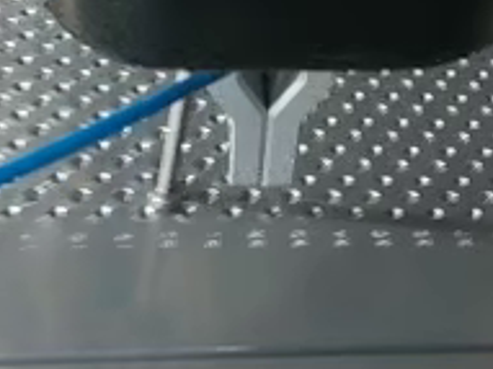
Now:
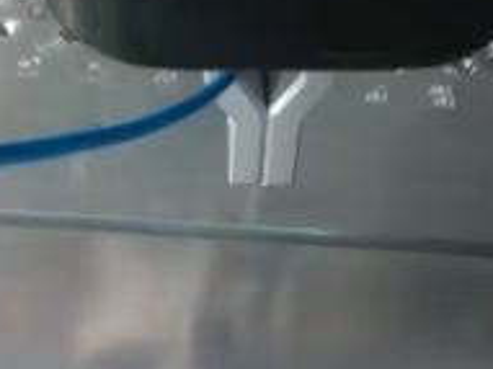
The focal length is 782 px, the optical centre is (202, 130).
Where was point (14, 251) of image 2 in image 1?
out of view
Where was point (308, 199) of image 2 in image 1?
[166, 326]
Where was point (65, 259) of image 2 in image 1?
out of view
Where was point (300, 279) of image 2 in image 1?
out of view
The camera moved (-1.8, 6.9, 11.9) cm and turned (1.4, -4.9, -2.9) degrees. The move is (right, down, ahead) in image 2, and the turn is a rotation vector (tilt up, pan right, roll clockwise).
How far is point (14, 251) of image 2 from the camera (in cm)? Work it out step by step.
In image 1: out of view, so can't triangulate
Depth ≈ 17.6 cm
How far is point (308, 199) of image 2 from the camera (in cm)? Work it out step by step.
In image 1: (166, 326)
Lens distortion: small
With the camera's turn undone = (166, 326) rotated by (-1.4, 4.9, 2.9) degrees = (222, 346)
Shift in y = 346 − 199 = 147 px
Pixels from centre = 346 − 130 = 216 px
Depth = (focal length × move down − pixels from centre × move ahead) ÷ shift = (782 × 6.9 − 216 × 11.9) ÷ 147 = (5395.8 − 2570.4) ÷ 147 = 2825.4 ÷ 147 = 19.2 cm
